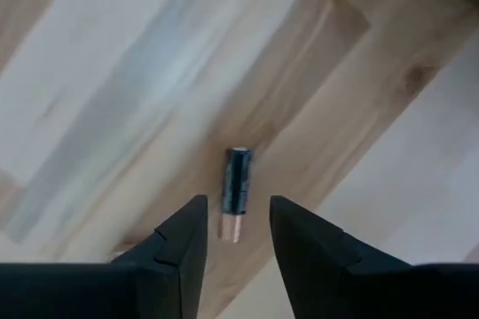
<question>In the direction the gripper is pointing, how far off is the dark copper-ended battery at column 237, row 174, in centimetres?</question>
<answer>4.2 centimetres</answer>
